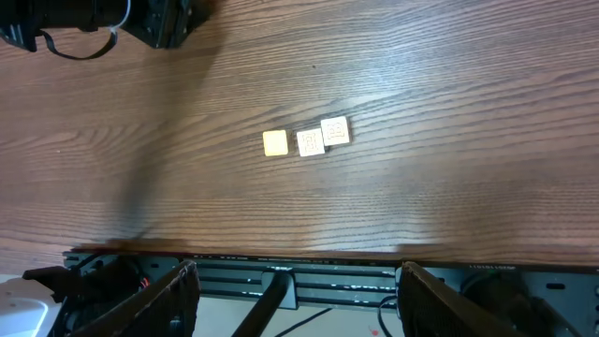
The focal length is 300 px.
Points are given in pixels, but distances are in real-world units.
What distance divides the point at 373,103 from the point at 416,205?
0.432ft

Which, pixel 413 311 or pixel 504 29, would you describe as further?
pixel 504 29

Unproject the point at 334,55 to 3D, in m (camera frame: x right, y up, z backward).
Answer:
(0.046, 0.135, -0.367)

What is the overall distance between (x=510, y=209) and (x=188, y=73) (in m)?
0.439

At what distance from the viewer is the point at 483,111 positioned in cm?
32.9

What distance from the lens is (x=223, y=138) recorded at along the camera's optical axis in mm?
426

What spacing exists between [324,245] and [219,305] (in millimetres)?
197

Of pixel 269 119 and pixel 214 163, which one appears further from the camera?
pixel 214 163

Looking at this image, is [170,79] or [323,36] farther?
[170,79]

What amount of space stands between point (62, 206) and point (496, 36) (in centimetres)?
69.9

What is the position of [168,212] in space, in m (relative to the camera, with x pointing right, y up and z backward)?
(-0.200, -0.070, -0.471)

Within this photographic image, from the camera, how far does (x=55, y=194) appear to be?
539 mm

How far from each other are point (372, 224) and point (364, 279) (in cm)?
6.7

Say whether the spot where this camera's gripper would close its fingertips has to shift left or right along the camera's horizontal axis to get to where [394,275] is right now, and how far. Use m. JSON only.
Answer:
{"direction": "right", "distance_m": 0.114}

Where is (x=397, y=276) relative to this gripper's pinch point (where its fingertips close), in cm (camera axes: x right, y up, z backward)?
(11.7, -9.2, -25.6)

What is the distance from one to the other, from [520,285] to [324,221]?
0.227 meters

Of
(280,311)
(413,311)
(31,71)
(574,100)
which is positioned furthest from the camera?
(31,71)

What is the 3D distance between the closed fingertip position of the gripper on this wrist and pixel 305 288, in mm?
329

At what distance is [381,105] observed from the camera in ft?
1.178

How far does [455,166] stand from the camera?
344 millimetres

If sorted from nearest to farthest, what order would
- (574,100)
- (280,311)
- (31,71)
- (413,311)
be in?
(413,311), (574,100), (280,311), (31,71)

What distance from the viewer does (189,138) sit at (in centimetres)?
44.2

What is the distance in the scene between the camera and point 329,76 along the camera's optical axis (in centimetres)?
37.2

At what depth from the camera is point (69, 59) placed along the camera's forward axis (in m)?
0.489

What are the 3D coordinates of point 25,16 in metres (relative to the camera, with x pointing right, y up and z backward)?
(-0.198, 0.110, -0.220)

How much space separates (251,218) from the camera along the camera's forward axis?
1.410 feet

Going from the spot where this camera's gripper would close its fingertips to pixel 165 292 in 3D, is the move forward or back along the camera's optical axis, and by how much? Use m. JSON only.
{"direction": "back", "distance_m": 0.022}
